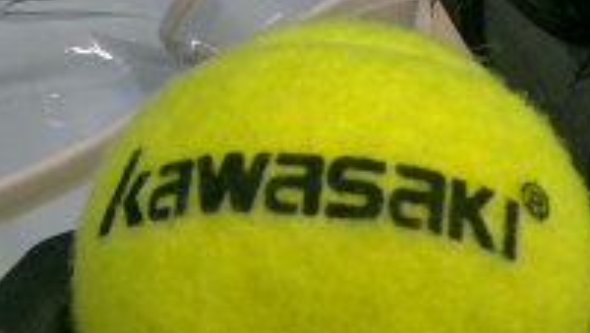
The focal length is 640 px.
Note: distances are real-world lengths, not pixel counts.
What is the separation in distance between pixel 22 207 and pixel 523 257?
0.329 ft

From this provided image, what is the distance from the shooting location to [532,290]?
62 mm

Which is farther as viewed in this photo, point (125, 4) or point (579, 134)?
point (579, 134)

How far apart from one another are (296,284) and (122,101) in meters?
0.35

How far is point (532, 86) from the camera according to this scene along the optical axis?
149.1cm

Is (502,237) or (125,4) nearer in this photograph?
(502,237)

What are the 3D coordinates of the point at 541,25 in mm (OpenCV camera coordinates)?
(587, -334, 1604)

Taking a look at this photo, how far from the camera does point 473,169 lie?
0.06m

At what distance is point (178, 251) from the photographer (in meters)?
0.06

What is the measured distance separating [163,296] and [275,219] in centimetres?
1.4

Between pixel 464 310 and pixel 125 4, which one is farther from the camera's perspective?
pixel 125 4

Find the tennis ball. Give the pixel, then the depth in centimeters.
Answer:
(331, 284), 5.9 centimeters

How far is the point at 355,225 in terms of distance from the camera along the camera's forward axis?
0.06 m

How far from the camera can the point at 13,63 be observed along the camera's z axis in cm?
37.3

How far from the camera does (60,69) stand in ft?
1.26

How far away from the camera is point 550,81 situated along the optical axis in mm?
1518

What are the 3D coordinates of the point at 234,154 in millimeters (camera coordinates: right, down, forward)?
(-6, -1, 64)

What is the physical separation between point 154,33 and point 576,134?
50.00 inches
